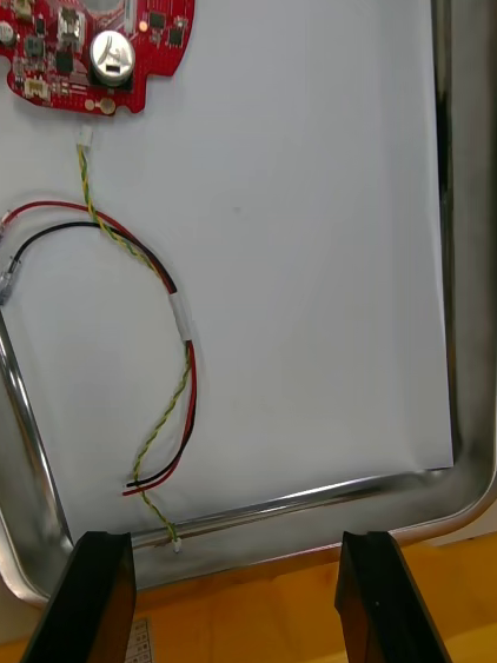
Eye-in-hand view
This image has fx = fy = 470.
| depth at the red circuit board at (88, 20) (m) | 0.171 |
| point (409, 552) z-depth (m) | 0.284 |
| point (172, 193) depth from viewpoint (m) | 0.202 |
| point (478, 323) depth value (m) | 0.228 |
